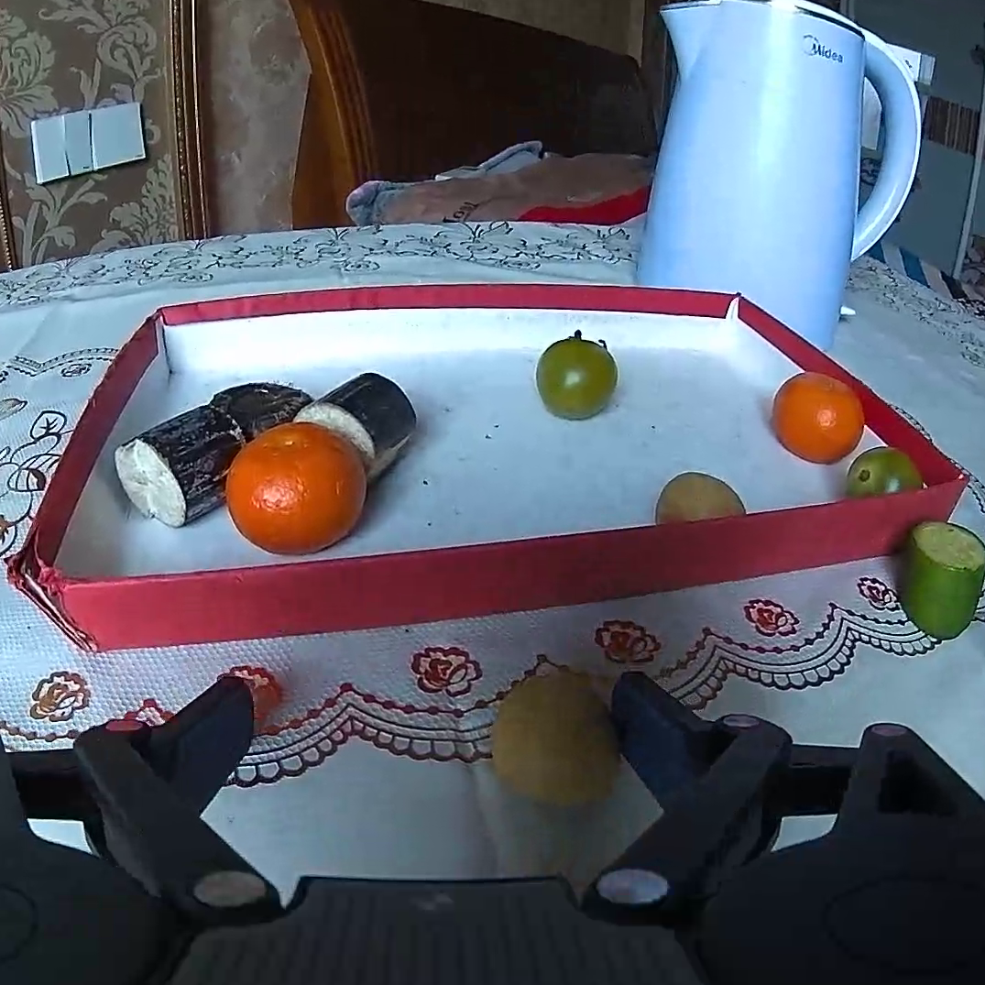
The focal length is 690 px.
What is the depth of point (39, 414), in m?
0.291
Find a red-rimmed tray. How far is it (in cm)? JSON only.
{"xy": [508, 506], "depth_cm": 23.9}
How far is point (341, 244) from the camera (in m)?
0.531
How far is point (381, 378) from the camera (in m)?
0.243
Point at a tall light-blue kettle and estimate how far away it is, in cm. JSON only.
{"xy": [752, 204], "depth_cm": 35.4}
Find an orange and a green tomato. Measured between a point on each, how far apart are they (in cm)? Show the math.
Orange: pixel (294, 486), depth: about 19.6 cm
Green tomato: pixel (574, 369), depth: about 27.1 cm
Difference across the image: about 11.0 cm
Depth difference = 27.1 - 19.6 = 7.5 cm
Distance = sqrt(difference across the image^2 + depth difference^2) = sqrt(11.0^2 + 7.5^2) = 13.3 cm
